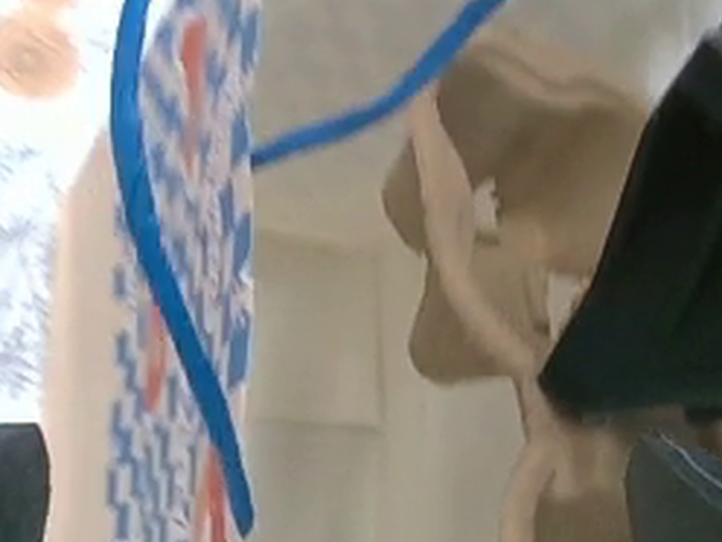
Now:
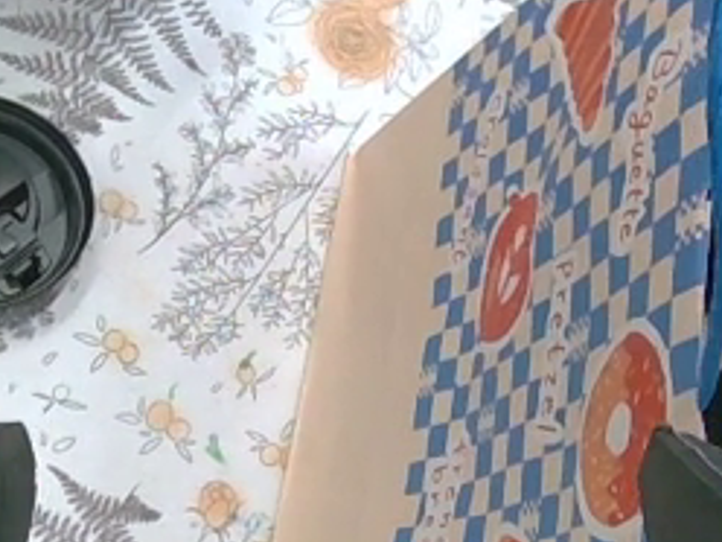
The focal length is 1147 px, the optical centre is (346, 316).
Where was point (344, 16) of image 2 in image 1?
[13, 35]
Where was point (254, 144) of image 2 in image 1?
out of view
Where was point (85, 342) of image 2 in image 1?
out of view
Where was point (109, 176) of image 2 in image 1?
out of view
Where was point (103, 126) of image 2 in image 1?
out of view
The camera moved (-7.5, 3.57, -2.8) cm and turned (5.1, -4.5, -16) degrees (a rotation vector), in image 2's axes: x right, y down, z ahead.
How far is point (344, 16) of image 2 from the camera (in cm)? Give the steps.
Same point in image 1: (13, 35)
Lens distortion: small
With the camera's turn undone = (13, 35) rotated by (-5.1, 4.5, 16) degrees = (186, 79)
Shift in x = 186 - 344 = -158 px
Pixels from centre = 186 - 346 = -160 px
Depth = (focal length * move right - pixels from centre * move ahead) / shift = (1147 * (-7.5) - (-160) * (-2.8)) / (-158) = (-8602.5 - 448) / (-158) = -9050.5 / (-158) = 57.3 cm
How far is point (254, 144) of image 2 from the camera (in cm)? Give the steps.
Same point in image 1: out of view, so can't triangulate
Depth by eye: about 52.7 cm
